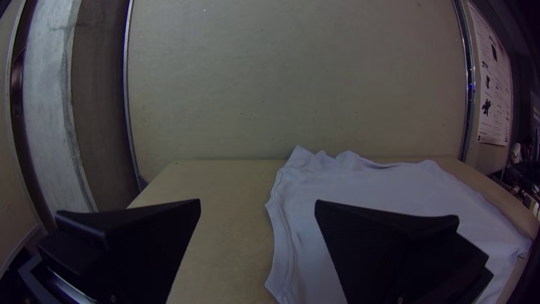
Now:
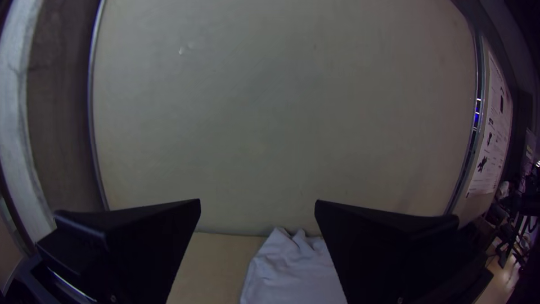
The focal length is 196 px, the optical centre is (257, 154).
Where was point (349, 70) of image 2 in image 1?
[335, 11]
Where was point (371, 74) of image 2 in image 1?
[354, 13]
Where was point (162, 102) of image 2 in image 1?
[192, 44]
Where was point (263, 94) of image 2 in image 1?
[272, 30]
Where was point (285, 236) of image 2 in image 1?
[308, 151]
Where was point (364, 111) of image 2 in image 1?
[355, 40]
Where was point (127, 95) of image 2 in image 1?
[161, 44]
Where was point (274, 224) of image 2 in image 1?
[296, 146]
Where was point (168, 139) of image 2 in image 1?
[197, 72]
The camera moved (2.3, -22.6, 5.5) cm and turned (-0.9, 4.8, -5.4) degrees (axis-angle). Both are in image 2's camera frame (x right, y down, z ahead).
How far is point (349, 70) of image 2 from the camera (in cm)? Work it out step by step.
In image 1: (335, 11)
Lens distortion: too large to triangulate
Depth by eye: about 40.6 cm
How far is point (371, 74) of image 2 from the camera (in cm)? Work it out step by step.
In image 1: (354, 13)
Lens distortion: too large to triangulate
Depth by eye: about 41.0 cm
